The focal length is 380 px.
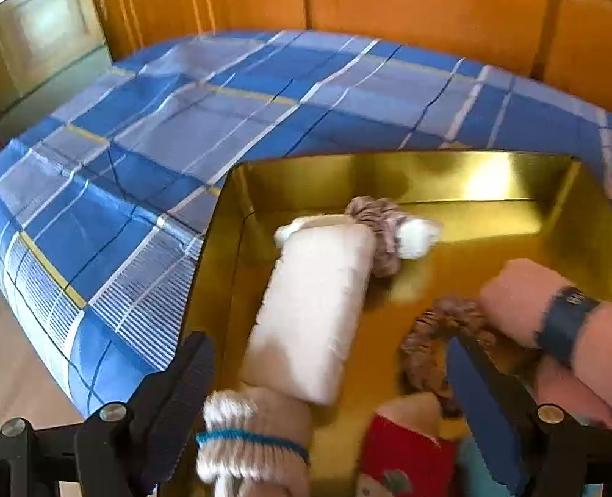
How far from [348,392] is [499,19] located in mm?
504

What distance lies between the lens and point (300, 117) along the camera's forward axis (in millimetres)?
386

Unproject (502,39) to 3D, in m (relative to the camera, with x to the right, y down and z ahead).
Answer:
(0.274, -0.294, 0.416)

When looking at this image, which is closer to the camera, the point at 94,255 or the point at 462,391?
the point at 462,391

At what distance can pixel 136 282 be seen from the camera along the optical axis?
0.869ft

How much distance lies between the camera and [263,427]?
148 mm

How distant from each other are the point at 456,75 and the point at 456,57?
0.219ft

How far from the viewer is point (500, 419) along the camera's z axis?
0.232ft

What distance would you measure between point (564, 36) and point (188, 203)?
51.1 centimetres

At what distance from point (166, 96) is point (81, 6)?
3.277m

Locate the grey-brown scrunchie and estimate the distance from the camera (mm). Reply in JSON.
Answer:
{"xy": [376, 224], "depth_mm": 215}

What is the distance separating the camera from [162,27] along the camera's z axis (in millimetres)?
1254

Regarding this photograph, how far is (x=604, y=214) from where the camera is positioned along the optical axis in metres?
0.207

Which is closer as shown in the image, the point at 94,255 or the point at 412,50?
the point at 94,255

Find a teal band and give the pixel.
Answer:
(254, 438)

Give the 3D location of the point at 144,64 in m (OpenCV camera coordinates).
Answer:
(-0.296, -0.325, 0.571)

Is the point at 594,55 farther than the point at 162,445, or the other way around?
the point at 594,55

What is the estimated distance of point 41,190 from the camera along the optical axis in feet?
1.202

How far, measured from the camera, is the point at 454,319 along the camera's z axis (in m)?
0.204

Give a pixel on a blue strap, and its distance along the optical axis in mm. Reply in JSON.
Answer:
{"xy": [572, 330], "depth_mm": 156}
